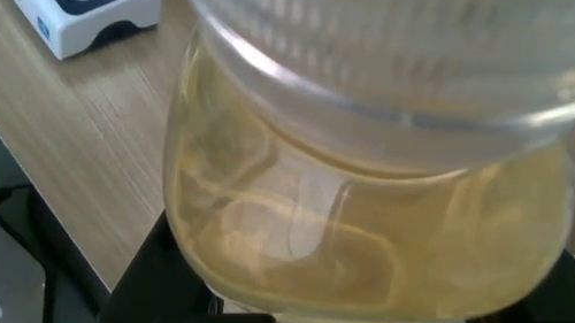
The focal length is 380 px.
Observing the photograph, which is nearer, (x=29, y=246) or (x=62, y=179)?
(x=62, y=179)

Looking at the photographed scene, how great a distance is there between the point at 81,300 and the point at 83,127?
0.725 m

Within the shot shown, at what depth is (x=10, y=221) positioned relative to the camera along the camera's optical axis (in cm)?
88.9

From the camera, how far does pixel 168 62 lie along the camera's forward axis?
40.7cm

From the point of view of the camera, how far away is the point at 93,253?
0.325 metres

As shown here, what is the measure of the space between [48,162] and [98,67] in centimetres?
10.5

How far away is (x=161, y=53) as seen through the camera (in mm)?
406

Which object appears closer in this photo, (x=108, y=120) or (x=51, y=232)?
(x=108, y=120)

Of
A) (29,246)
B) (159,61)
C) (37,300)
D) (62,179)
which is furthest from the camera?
(29,246)

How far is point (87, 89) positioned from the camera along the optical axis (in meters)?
0.363

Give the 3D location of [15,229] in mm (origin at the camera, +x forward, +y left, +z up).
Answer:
(889, 630, -157)

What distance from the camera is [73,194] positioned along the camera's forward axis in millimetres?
332

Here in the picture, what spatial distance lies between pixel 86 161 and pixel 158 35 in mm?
158

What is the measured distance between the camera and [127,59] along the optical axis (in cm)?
38.8

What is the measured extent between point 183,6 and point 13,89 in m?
0.195

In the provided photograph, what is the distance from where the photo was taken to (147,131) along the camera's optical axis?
0.376m

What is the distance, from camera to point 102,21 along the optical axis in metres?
0.344

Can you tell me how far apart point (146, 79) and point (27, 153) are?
12.7 cm

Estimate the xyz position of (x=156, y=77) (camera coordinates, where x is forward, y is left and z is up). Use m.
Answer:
(0.396, 0.136, 0.088)

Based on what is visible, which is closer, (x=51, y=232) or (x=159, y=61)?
(x=159, y=61)

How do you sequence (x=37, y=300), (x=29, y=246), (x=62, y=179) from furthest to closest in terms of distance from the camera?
(x=29, y=246) > (x=37, y=300) > (x=62, y=179)

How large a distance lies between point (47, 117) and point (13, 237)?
631 mm

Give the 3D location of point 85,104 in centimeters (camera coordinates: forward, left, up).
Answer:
(35.9, 19.0, 5.4)
